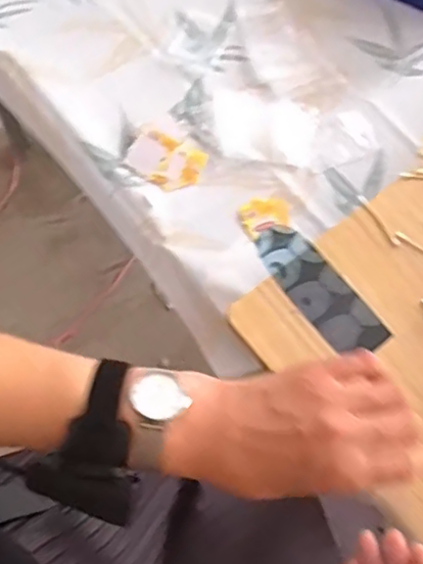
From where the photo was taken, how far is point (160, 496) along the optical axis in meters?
0.56

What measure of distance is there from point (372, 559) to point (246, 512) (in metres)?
0.16

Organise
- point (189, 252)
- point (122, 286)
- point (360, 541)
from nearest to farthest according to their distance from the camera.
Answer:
point (360, 541), point (189, 252), point (122, 286)

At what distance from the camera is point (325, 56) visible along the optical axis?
2.807 ft

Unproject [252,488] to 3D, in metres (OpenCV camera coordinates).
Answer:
(0.024, 0.122, 0.357)

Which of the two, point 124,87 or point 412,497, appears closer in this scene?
point 412,497

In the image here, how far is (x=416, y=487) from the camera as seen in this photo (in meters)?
0.57

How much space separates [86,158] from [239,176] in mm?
194

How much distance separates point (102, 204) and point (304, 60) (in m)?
0.34

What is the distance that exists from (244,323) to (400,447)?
0.969 feet

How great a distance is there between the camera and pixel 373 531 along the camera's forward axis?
0.42 m

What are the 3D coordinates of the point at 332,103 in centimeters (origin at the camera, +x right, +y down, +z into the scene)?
(16.0, -23.3, 82.9)

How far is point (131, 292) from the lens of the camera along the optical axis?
1.25 meters

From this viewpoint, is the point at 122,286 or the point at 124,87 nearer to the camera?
the point at 124,87

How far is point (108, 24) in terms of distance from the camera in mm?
874

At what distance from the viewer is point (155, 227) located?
754 mm

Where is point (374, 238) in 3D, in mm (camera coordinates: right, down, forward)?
(181, -48, 684)

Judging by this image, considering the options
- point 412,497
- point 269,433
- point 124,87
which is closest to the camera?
point 269,433

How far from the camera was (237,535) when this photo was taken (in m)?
0.54

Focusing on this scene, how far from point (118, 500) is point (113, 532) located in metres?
0.14

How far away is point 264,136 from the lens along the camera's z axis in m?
0.81

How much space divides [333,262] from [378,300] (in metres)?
0.07
